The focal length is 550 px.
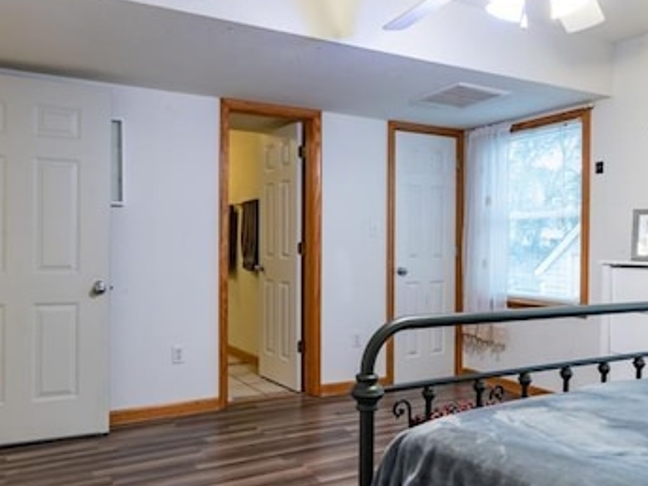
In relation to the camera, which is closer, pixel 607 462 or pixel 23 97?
pixel 607 462

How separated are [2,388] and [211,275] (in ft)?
4.68

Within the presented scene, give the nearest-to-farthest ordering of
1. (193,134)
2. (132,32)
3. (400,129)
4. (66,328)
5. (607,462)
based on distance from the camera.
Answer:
(607,462) → (132,32) → (66,328) → (193,134) → (400,129)

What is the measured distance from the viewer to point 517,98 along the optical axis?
3821mm

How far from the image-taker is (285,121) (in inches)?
169

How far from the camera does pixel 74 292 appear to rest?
3.12 metres

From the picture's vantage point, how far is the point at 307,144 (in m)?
4.19

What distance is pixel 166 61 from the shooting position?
297cm

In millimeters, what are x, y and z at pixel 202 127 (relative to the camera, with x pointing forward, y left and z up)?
(3733, 837, 790)

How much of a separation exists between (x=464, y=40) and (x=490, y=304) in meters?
2.11

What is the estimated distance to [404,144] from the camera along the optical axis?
180 inches

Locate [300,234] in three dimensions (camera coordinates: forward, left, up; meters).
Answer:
(4.23, 0.19, 0.06)

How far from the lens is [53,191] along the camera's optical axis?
121 inches

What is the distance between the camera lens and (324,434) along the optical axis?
3.26 m

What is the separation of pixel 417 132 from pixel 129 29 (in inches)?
105

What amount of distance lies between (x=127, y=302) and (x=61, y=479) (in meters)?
1.19

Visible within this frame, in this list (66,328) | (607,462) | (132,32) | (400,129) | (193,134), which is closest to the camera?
(607,462)

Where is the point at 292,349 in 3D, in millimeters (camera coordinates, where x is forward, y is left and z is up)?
(4268, 252, -831)

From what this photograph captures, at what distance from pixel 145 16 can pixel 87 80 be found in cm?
113

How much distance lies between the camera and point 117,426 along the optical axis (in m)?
3.31

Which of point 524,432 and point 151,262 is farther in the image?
point 151,262

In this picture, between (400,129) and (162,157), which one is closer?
(162,157)

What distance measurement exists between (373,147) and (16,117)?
2.55m
